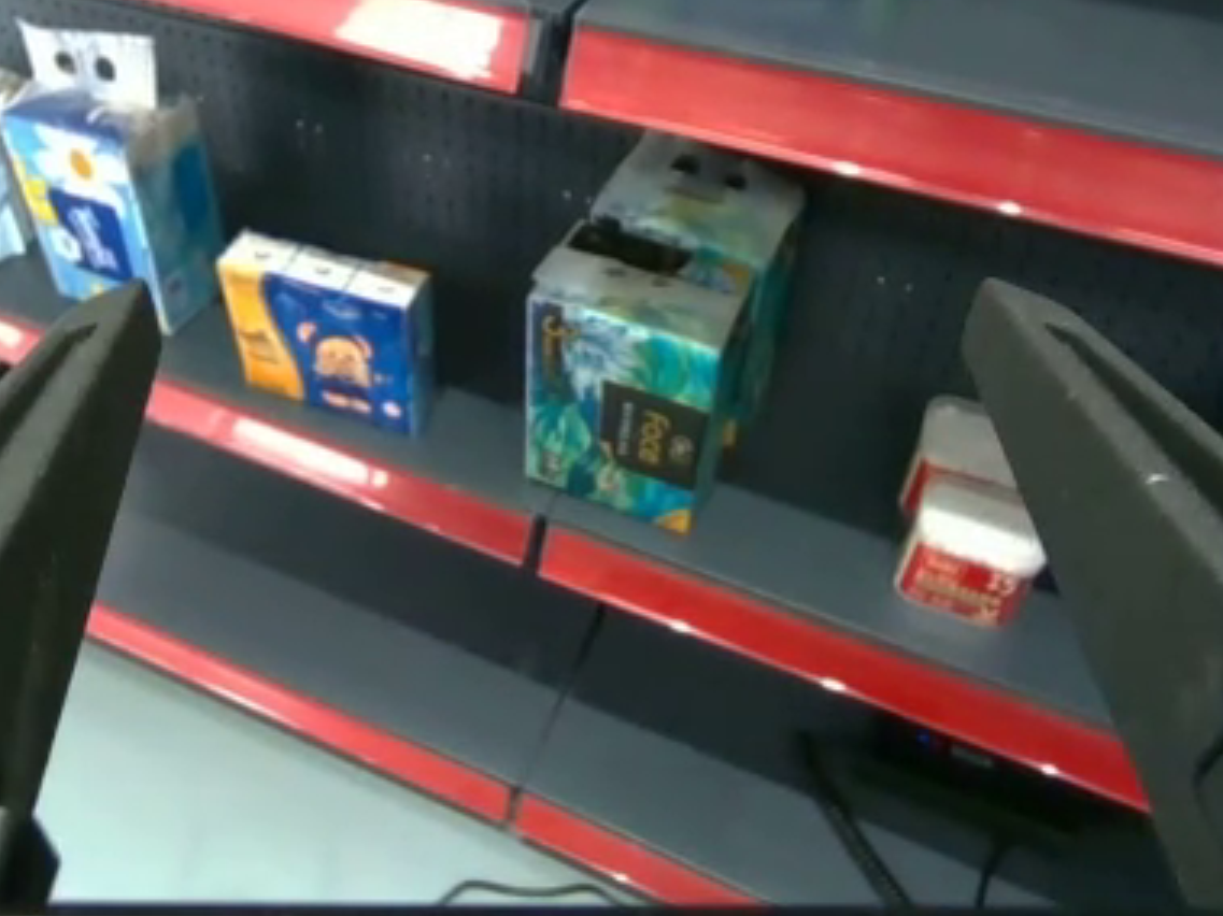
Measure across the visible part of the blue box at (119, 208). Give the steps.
Real span ~ 15.4 cm
Opposite edges: (36, 227), (209, 189)
Span in pixels = sqrt((209 - 36)**2 + (227 - 189)**2) = 177 px
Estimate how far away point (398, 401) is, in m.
0.826
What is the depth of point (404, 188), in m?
0.976
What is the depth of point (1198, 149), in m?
0.432
